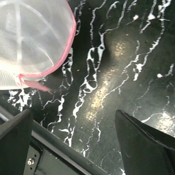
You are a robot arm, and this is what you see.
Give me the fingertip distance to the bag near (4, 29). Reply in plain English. approx 10.9 centimetres
